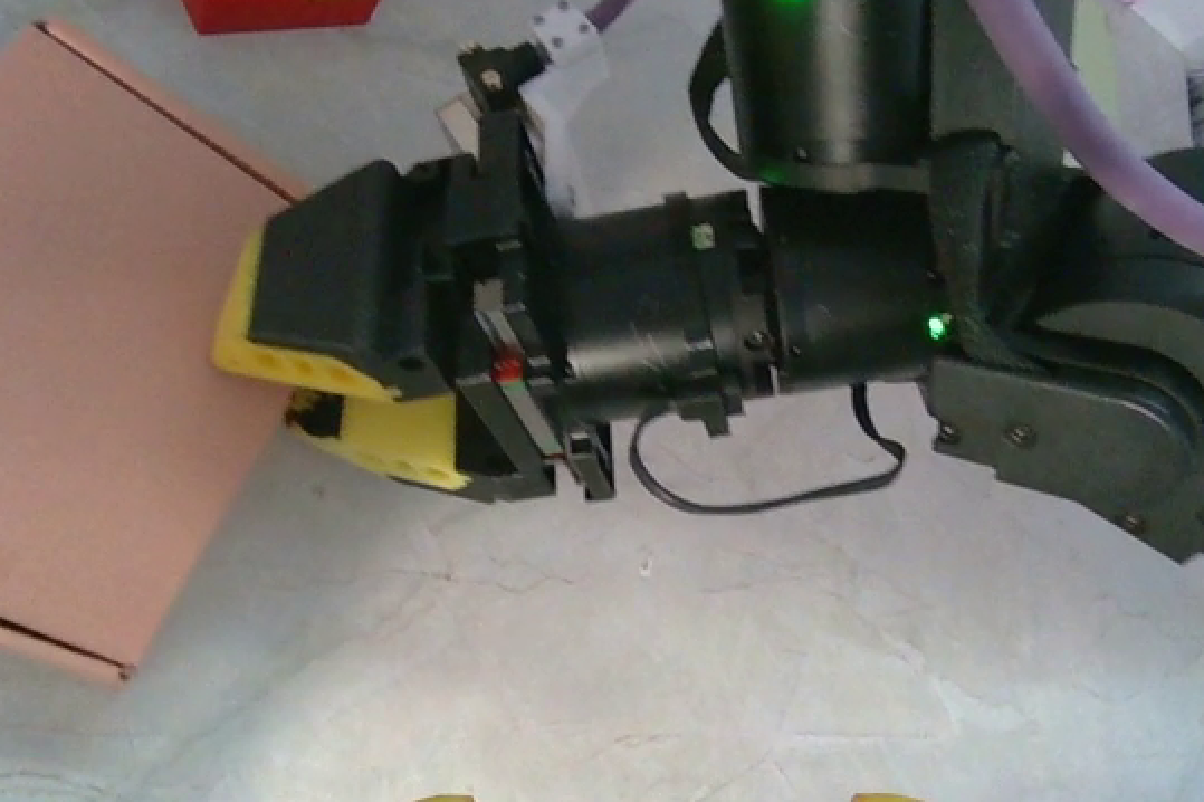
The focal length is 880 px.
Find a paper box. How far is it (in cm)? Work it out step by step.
Pixel: (106, 445)
Opposite edges: (125, 68), (125, 675)
Span in pixels = 675 - 68 = 607 px
Actual span ≈ 16.7 cm
Distance from the camera = focal length × actual span / span in pixels = 880 × 16.7 / 607 = 24.2 cm
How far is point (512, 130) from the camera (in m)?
0.210
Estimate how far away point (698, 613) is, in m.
0.385
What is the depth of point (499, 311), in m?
0.199
